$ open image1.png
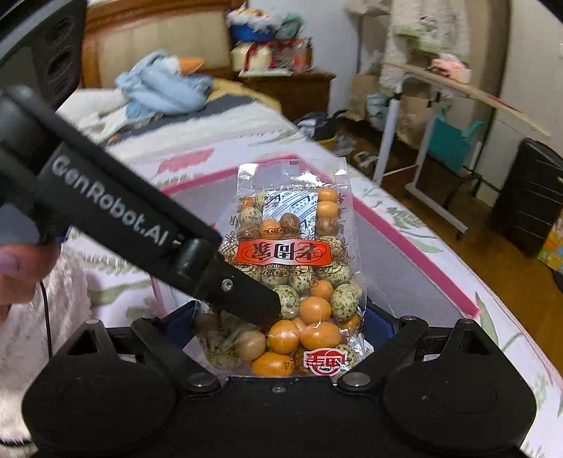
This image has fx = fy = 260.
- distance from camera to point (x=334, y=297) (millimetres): 127
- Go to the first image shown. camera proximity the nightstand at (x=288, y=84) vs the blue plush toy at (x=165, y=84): blue plush toy
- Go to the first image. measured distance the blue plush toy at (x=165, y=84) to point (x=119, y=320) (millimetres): 822
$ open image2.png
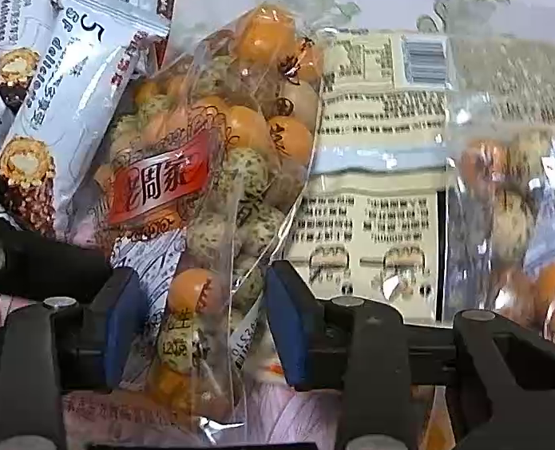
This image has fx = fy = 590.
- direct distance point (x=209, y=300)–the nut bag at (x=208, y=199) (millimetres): 24
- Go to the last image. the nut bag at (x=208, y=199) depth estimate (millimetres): 140
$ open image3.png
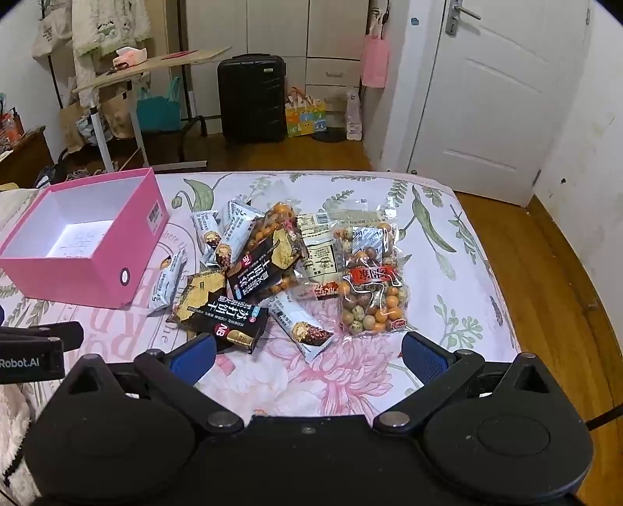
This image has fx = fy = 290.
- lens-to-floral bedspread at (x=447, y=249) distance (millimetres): 454
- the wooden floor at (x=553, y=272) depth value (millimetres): 1088
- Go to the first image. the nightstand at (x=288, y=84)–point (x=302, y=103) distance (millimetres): 124
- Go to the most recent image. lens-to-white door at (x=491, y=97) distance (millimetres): 975
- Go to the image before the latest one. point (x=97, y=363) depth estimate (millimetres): 95
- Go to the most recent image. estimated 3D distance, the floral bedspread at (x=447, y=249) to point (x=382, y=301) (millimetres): 194
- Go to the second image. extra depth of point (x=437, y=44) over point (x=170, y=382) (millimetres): 75
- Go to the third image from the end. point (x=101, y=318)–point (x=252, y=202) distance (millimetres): 254
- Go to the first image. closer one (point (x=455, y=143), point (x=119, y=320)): point (x=119, y=320)
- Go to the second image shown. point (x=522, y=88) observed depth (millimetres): 193
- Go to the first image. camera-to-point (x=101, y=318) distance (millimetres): 269
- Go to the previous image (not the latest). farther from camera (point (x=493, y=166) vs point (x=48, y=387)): point (x=493, y=166)
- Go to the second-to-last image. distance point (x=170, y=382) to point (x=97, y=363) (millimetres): 39
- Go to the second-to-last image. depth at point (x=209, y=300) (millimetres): 132
